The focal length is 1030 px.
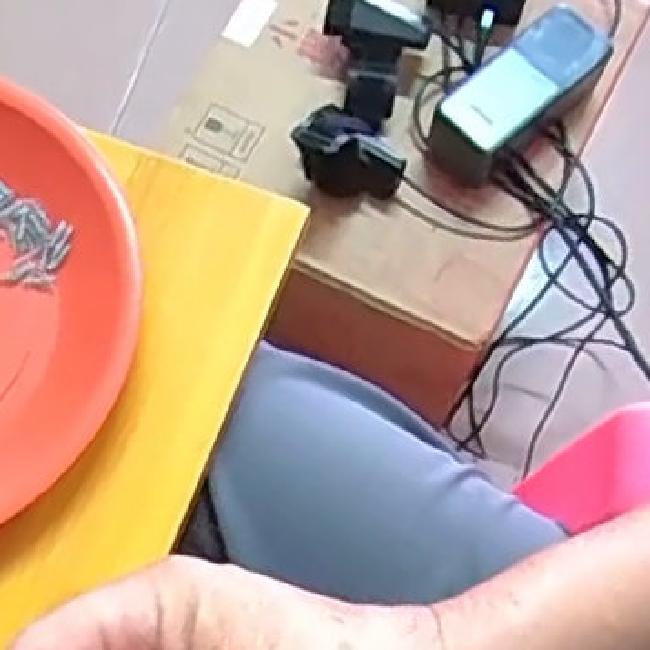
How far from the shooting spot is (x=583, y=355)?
92.7 cm

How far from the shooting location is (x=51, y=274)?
1.355 feet

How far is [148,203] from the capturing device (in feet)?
1.407

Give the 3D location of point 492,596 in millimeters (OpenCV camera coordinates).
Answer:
(48, 78, 295)

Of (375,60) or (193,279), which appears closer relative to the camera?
(193,279)

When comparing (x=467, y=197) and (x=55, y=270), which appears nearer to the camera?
(x=55, y=270)

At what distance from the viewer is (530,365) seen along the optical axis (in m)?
0.907

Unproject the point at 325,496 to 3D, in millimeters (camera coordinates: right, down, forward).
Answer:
(0, 71, 422)

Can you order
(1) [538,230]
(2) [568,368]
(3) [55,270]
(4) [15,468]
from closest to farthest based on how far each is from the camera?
(4) [15,468]
(3) [55,270]
(1) [538,230]
(2) [568,368]

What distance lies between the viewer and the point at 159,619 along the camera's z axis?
282 mm

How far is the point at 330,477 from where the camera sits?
426mm

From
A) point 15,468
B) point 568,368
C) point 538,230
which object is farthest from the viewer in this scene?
point 568,368

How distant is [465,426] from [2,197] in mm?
564

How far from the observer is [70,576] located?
0.379 metres

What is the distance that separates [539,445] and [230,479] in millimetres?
555

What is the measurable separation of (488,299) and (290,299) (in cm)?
16.2

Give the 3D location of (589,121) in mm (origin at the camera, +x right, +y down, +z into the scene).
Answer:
(191, -147, 754)

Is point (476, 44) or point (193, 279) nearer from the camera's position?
point (193, 279)

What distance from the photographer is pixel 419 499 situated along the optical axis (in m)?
0.432

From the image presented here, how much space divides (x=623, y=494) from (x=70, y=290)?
23.8 cm

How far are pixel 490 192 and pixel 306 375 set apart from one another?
1.066 ft

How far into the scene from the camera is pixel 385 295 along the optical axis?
2.330 ft

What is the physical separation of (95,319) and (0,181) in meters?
0.079
